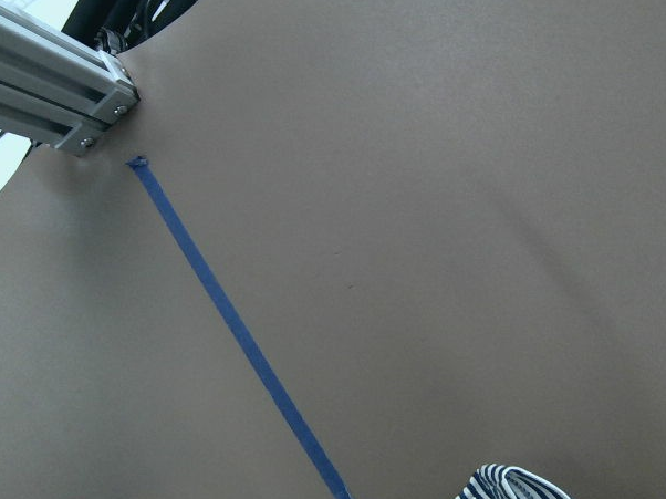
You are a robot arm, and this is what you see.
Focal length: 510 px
Input: Depth to pixel <206, 63>, please.
Output: Looking through the camera, pixel <206, 63> is about 333 mm away.
Input: Please estimate how far pixel <497, 370> lies from pixel <231, 366>.
Output: Straight-line distance, pixel <497, 370> to pixel <231, 366>: 156 mm.
Input: depth of pixel <599, 430>
Output: Along the camera's viewing axis, pixel <599, 430> is 253 mm out.
Input: Depth to pixel <497, 370>, please.
Output: Seen from the camera, pixel <497, 370> lies at a depth of 269 mm.
Input: From the camera, how far is pixel <599, 408>?
Output: From where the picture was taken, pixel <599, 408> is about 254 mm away.
Input: For this image, determine the depth of pixel <592, 83>.
Output: The camera sees pixel <592, 83> at a depth of 264 mm.
